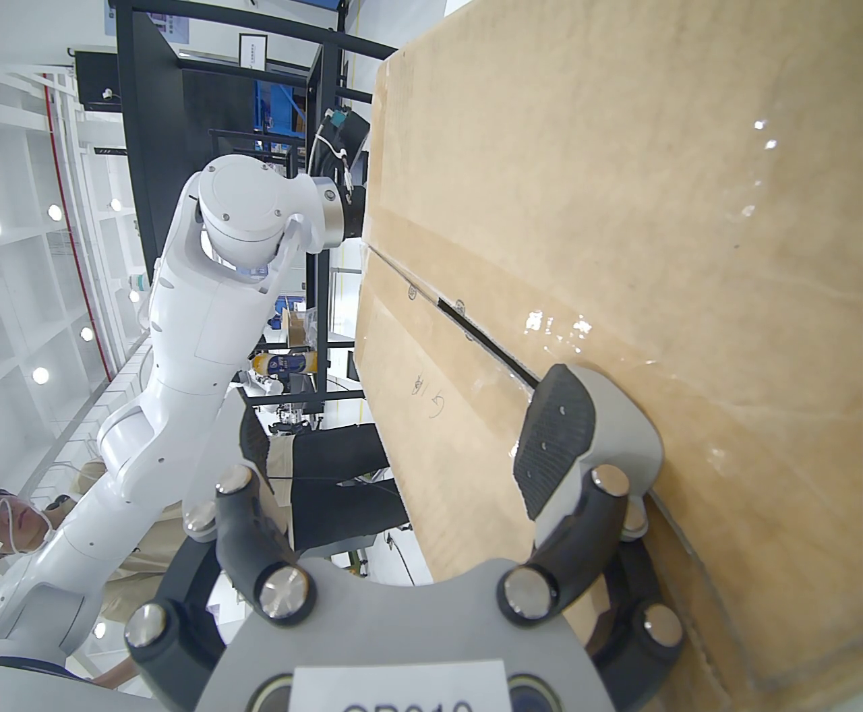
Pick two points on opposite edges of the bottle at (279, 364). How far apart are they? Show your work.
Real span ≈ 15.9 cm
Edge pixels: (252, 365), (316, 363)
Apparent span = sqrt((316 - 252)^2 + (365 - 363)^2) = 64 px
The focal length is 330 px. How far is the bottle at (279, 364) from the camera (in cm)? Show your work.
Distance from the camera = focal length * real span / apparent span = 330 * 15.9 / 64 = 82.0 cm
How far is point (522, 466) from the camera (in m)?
0.09
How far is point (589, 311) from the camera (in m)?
0.09
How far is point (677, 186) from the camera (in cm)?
6.9
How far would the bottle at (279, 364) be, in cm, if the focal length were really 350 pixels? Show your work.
Distance from the camera = focal length * real span / apparent span = 350 * 15.9 / 64 = 87.0 cm
